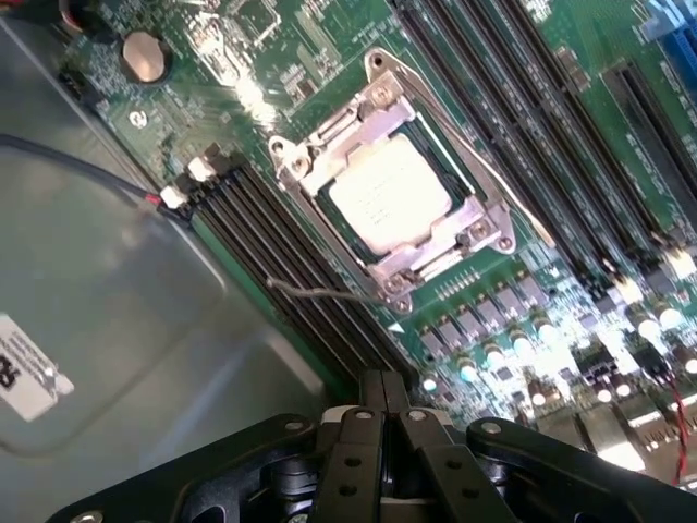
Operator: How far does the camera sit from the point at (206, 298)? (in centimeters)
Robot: Roughly 20.4 centimeters from the viewpoint.
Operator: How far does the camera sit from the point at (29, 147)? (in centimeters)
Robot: Roughly 16.5 centimeters from the viewpoint.
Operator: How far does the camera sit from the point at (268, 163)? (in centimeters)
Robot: Roughly 19.9 centimeters from the viewpoint.
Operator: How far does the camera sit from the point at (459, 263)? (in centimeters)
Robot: Roughly 19.8 centimeters from the viewpoint.
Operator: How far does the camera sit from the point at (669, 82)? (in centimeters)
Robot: Roughly 15.9 centimeters from the viewpoint.
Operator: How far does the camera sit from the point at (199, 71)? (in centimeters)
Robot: Roughly 19.1 centimeters from the viewpoint.
